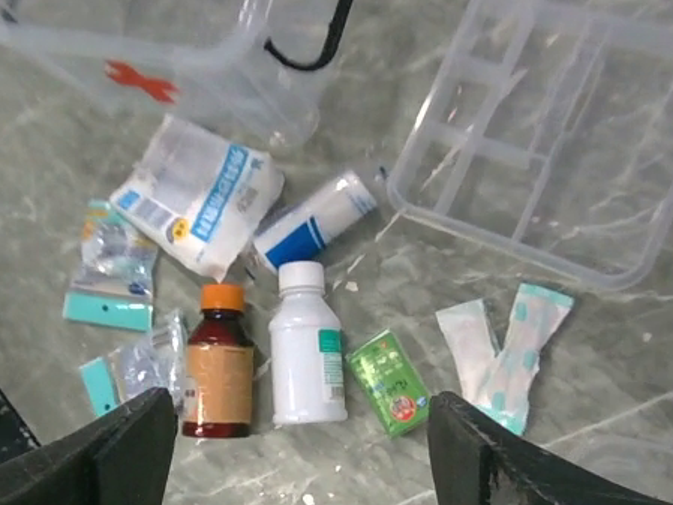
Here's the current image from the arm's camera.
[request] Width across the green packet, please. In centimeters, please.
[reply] 3.2
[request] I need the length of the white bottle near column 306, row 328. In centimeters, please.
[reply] 9.8
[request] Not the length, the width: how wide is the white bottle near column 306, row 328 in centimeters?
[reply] 4.2
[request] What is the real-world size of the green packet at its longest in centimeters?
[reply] 5.7
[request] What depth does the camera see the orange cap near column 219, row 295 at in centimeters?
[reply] 38.4
